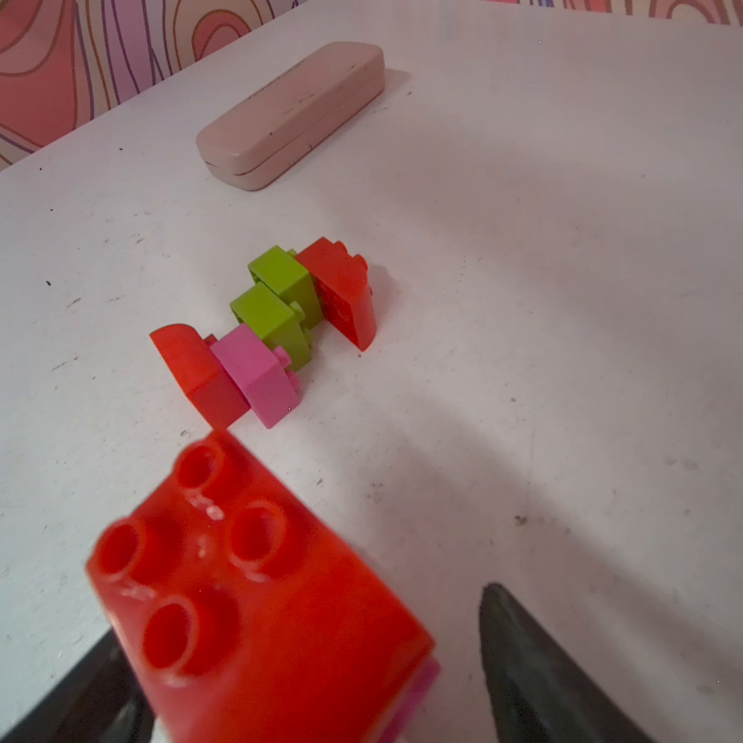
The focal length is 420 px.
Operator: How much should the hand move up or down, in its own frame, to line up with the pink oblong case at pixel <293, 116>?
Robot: Up 4.3 inches
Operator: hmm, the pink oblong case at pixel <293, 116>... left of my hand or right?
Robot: Left
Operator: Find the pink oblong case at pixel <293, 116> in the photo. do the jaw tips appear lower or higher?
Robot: Lower
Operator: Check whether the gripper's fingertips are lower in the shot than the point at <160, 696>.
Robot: No
